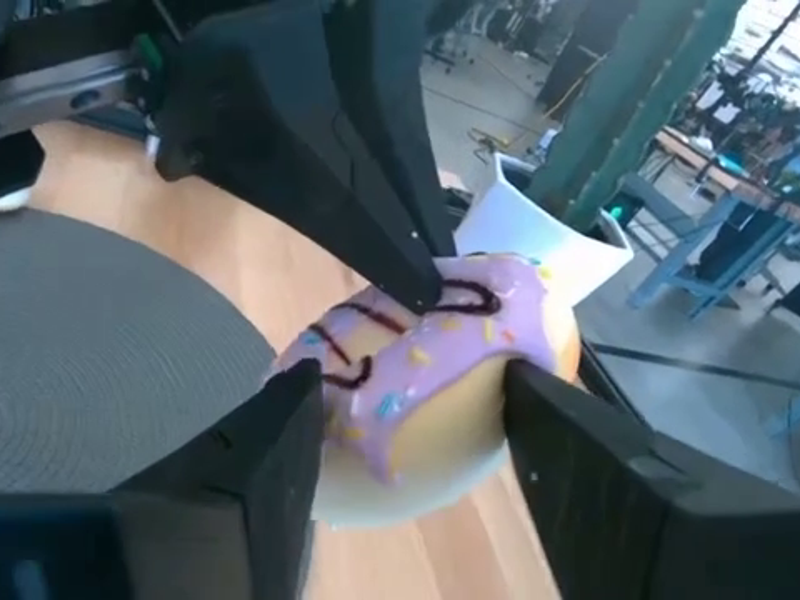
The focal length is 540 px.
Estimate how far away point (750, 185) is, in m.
2.859
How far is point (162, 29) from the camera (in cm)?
11.7
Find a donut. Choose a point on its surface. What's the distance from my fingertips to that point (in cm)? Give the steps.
Where the fingertips would meet: at (404, 392), depth ≈ 10.9 cm
Donut: at (412, 367), depth ≈ 10.9 cm
Ahead = object depth - fingertip depth = 10.9 - 10.9 = 0.0 cm
Right of the fingertips ≈ 0.2 cm
Down from the fingertips ≈ -0.5 cm
Total distance = sqrt(ahead^2 + right^2 + down^2) = sqrt(0.0^2 + 0.2^2 + (-0.5)^2) = 0.5 cm
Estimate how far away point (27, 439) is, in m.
0.255
